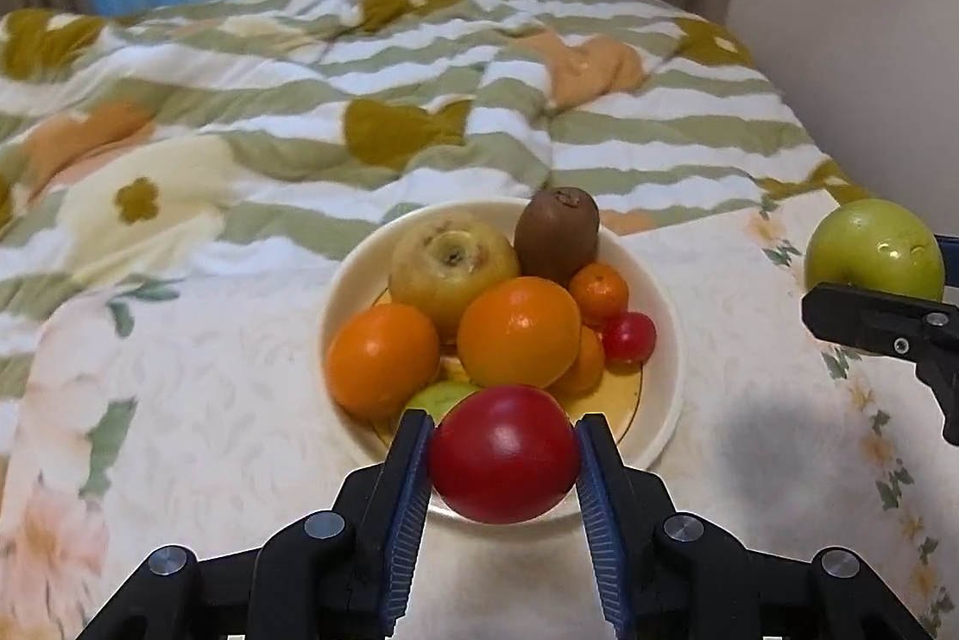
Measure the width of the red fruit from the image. 3.1 cm
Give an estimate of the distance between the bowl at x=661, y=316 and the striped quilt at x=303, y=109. 60.7 cm
